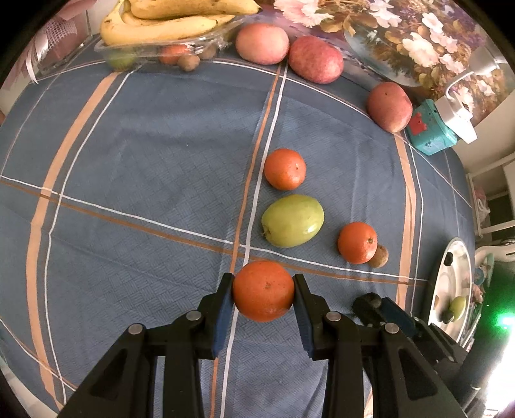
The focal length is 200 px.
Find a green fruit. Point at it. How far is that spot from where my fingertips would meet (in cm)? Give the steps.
Where the fingertips would meet: at (259, 277), depth ≈ 13.1 cm
Green fruit: at (292, 219), depth ≈ 14.1 cm
Ahead = object depth − fingertip depth = 14.1 − 13.1 = 1.0 cm
Right of the fingertips ≈ 2.3 cm
Down from the fingertips ≈ -3.9 cm
Total distance = √(ahead² + right² + down²) = √(1.0² + 2.3² + (-3.9)²) = 4.6 cm
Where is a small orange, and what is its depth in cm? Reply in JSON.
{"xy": [285, 166], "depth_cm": 15.4}
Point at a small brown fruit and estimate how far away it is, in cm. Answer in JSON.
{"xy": [379, 258], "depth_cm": 17.2}
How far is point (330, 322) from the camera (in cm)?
7.0
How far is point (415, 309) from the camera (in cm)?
20.0
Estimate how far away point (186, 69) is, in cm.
17.3
